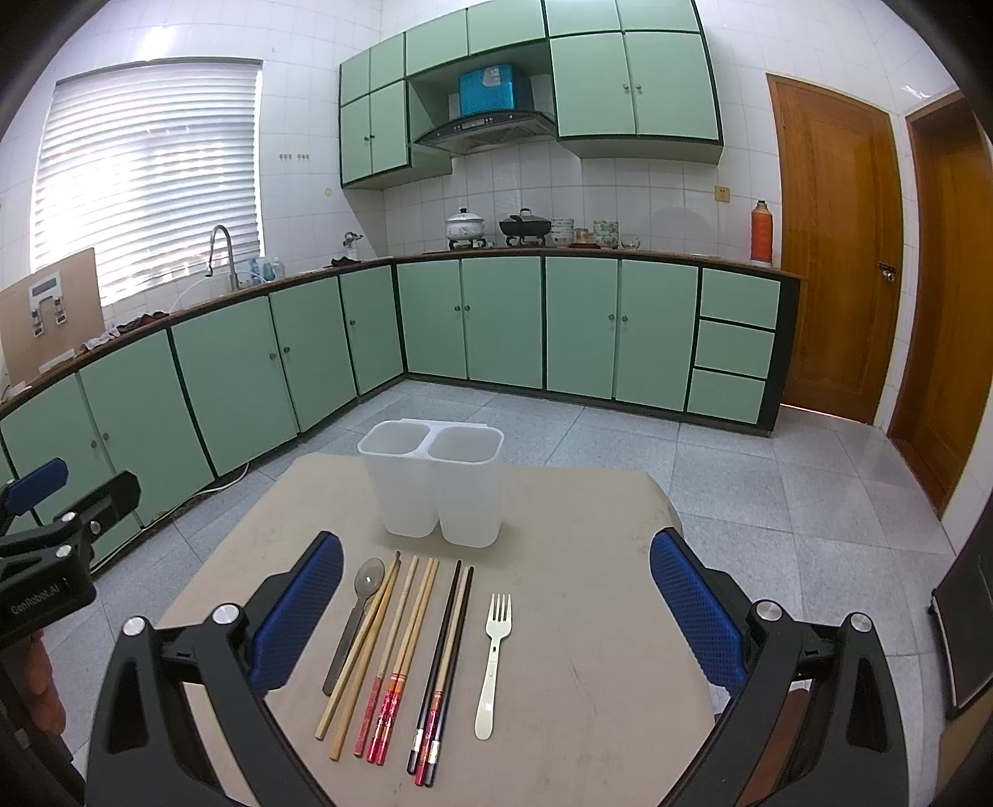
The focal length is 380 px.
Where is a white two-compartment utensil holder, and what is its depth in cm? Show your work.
Position in the image: (434, 481)
Edges: (369, 478), (501, 487)
Size in the image = √((501 - 369)² + (487 - 478)²) = 132 px
True size ≈ 14.5 cm
Depth = focal length · true size / size in the image = 380 · 14.5 / 132 = 41.7 cm
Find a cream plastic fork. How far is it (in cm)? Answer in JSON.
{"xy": [493, 658], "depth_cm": 28.7}
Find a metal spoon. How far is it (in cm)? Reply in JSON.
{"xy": [357, 611], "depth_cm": 33.2}
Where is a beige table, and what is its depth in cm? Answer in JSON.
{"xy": [590, 621], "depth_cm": 31.7}
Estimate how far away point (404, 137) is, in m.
1.783
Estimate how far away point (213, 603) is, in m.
0.317
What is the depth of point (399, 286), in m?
2.169
